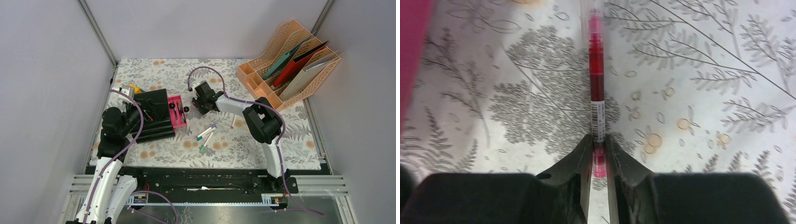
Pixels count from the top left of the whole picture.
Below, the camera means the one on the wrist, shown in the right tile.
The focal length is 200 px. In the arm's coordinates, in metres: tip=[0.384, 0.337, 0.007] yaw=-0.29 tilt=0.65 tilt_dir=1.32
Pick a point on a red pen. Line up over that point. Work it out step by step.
Red pen: at (596, 83)
Where the gripper would land: (598, 139)
Gap right in the picture ≈ -0.001 m
Gap up in the picture ≈ 0.041 m
Picture right, in the arm's axes = (cos(yaw), sin(yaw)) = (cos(-0.29), sin(-0.29)) = (0.958, -0.286)
Picture up, in the arm's axes = (-sin(yaw), cos(yaw)) = (0.286, 0.958)
Move = gap right * picture right + gap up * picture up = -0.001 * (0.958, -0.286) + 0.041 * (0.286, 0.958) = (0.011, 0.040) m
Goal = tip + move = (0.384, 0.337) + (0.011, 0.040) = (0.395, 0.377) m
Length of the move = sqrt(0.011^2 + 0.040^2) = 0.041 m
Already lined up (within 0.02 m)? 0.041 >= 0.02, so no
